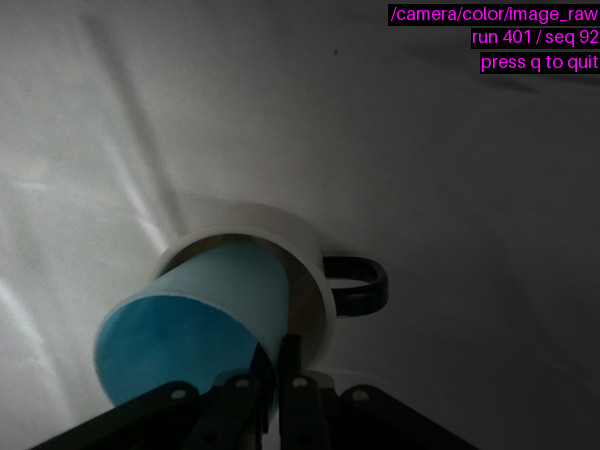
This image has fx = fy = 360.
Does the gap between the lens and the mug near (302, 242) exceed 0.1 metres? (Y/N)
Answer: Y.
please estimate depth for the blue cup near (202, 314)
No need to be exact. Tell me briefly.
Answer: It's about 0.21 metres away.
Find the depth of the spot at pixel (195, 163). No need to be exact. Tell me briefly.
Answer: I'd estimate 0.24 metres.
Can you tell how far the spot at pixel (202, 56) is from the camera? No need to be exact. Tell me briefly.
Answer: Its depth is about 0.23 metres.
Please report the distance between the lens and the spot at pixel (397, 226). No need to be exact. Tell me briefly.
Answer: It's about 0.25 metres away.
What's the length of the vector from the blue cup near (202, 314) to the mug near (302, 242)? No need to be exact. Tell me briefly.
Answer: Straight line: 0.07 metres.
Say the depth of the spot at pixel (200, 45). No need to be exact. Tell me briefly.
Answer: It's about 0.23 metres away.
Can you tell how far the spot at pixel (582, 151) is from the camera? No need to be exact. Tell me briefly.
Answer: It's roughly 0.23 metres from the lens.
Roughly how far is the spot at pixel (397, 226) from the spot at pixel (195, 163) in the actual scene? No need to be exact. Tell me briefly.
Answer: Best guess: 0.14 metres.
